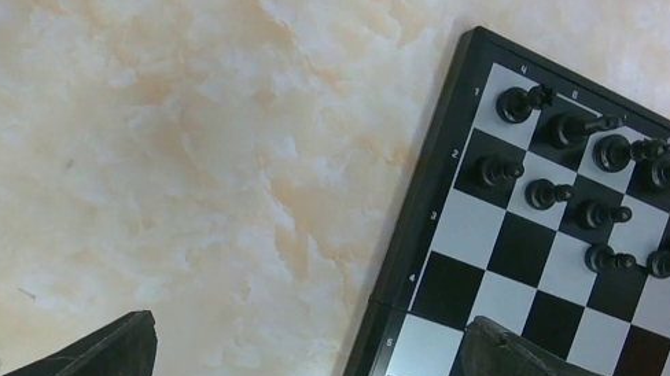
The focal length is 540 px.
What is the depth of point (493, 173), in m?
0.255
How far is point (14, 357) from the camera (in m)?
0.239
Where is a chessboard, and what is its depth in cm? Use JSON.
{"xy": [564, 216], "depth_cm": 27.5}
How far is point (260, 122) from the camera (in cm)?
25.3
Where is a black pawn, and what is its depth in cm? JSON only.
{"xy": [544, 192], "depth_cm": 26.1}
